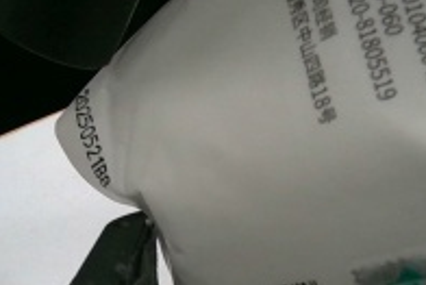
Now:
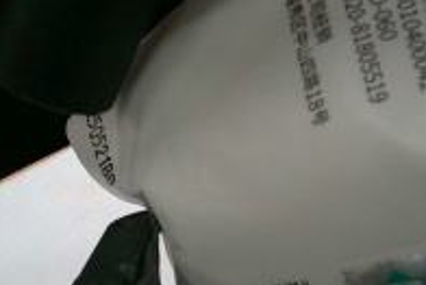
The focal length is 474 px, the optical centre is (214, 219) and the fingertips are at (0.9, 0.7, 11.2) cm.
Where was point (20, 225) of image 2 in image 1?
[15, 180]
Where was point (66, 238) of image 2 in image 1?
[60, 195]
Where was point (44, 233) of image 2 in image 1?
[39, 190]
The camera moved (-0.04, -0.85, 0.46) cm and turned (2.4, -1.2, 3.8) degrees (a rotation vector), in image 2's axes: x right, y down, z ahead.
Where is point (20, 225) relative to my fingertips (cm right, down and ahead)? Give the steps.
Match in image 1: (15, 180)
Lens distortion: small
With the camera's turn undone = (15, 180) rotated by (-2.4, 1.2, -3.8) degrees = (25, 213)
Disparity in y = 213 - 225 = -12 px
Pixels from centre = 213 - 219 = -6 px
Depth = (focal length * move down - pixels from centre * move ahead) / disparity = (474 * (-0.85) - (-6) * 0.46) / (-12) = (-402.9 - (-2.76)) / (-12) = -400.14 / (-12) = 33.3 cm
Right of the camera = (x - centre x) * depth / focal length = (20 - 214) * 33.3 / 474 = -13.6 cm
Down from the camera = (y - centre y) * depth / focal length = (225 - 219) * 33.3 / 474 = 0.4 cm
Offset = (right, down, depth) - fingertips = (-13.6, 0.4, 33.3) - (0.9, 0.7, 11.2) = (-14.5, -0.3, 22.1) cm
Between the fingers? no
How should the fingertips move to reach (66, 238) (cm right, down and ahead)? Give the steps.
Match in image 1: (60, 195)
Lens distortion: small
With the camera's turn undone = (60, 195) rotated by (-2.4, 1.2, -3.8) degrees = (70, 225)
Disparity in y = 225 - 238 = -13 px
Pixels from centre = 225 - 219 = 6 px
Depth = (focal length * move down - pixels from centre * move ahead) / disparity = (474 * (-0.85) - 6 * 0.46) / (-13) = (-402.9 - 2.76) / (-13) = -405.66 / (-13) = 31.2 cm
Right of the camera = (x - centre x) * depth / focal length = (66 - 214) * 31.2 / 474 = -9.7 cm
Down from the camera = (y - centre y) * depth / focal length = (238 - 219) * 31.2 / 474 = 1.3 cm
Offset = (right, down, depth) - fingertips = (-9.7, 1.3, 31.2) - (0.9, 0.7, 11.2) = (-10.6, 0.6, 20.0) cm
Between the fingers? no
